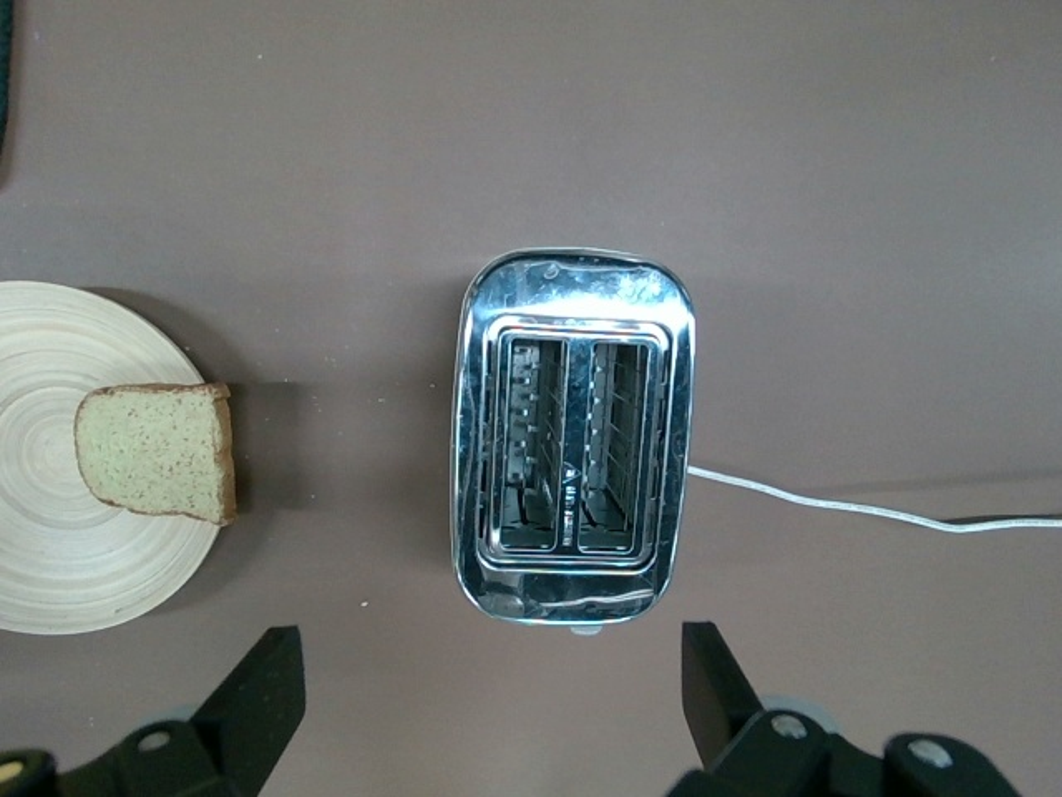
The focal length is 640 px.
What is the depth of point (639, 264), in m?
0.408
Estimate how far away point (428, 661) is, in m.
0.618
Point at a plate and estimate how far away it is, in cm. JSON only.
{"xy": [50, 548], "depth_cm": 56.7}
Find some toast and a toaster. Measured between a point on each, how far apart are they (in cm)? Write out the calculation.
Toast: pixel (158, 452), depth: about 52.9 cm
Toaster: pixel (574, 442), depth: about 42.2 cm
Difference in the image plane: about 33.9 cm
Depth difference = 52.9 - 42.2 = 10.7 cm
Straight-line distance = sqrt(difference in the image plane^2 + depth difference^2) = sqrt(33.9^2 + 10.7^2) = 35.5 cm
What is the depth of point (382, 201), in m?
0.557
